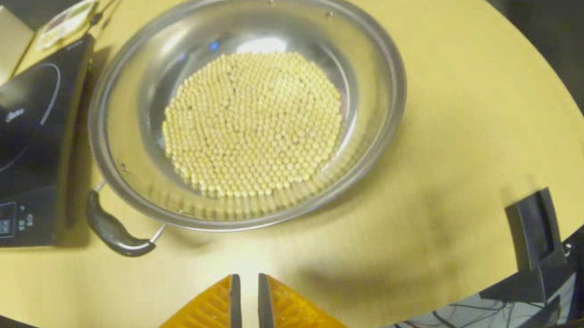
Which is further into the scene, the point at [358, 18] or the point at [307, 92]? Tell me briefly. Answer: The point at [307, 92], by depth.
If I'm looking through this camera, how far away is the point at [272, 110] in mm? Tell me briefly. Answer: About 278 mm.
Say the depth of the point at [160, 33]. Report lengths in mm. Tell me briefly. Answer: Close to 271 mm.
